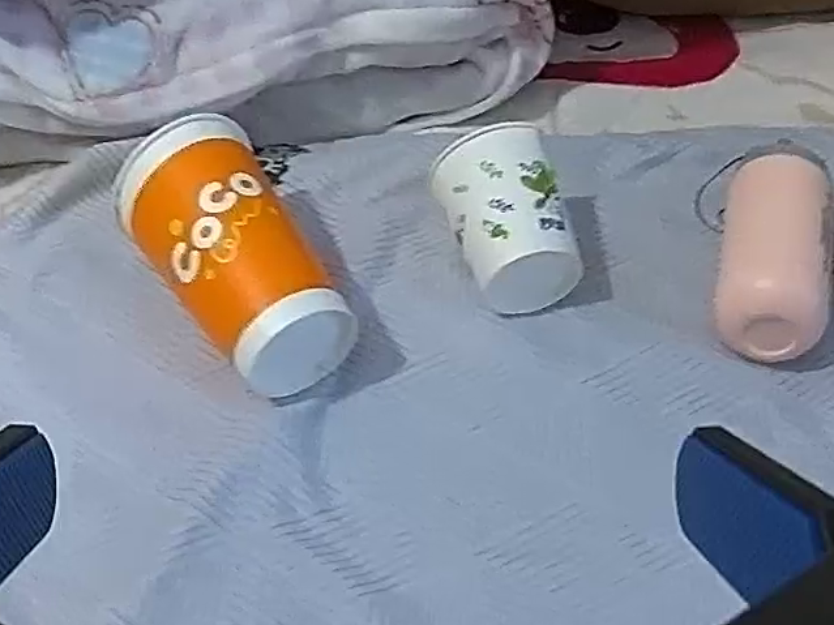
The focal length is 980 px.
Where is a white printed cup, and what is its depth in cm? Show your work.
Position in the image: (491, 183)
Edges: (473, 132), (544, 308)
Size in the image = sqrt((544 - 473)^2 + (308 - 132)^2) = 190 px
Physical size ≈ 9.7 cm
Distance from the camera = focal length * physical size / size in the image = 980 * 9.7 / 190 = 50.0 cm
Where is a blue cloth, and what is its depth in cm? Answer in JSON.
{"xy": [462, 512], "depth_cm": 41.2}
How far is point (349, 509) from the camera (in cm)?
41.6
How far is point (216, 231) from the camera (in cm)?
45.8
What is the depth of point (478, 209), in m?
0.484
